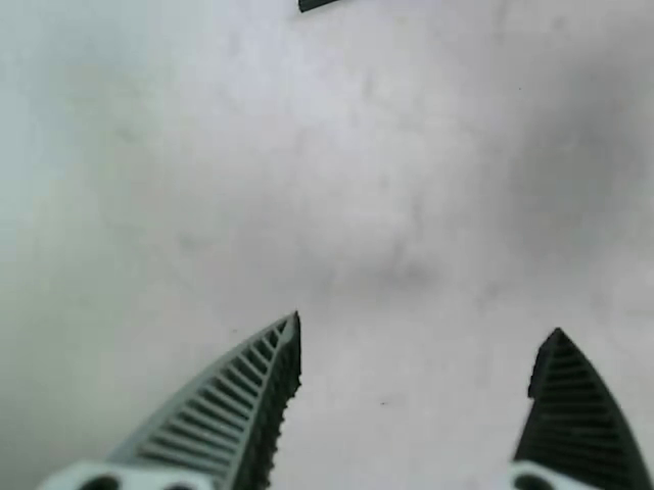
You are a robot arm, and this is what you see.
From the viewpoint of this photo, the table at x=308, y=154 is 17 cm away.
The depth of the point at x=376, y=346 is 16 cm.
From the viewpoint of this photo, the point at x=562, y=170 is 16 cm away.
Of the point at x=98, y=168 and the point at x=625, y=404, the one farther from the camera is the point at x=98, y=168.
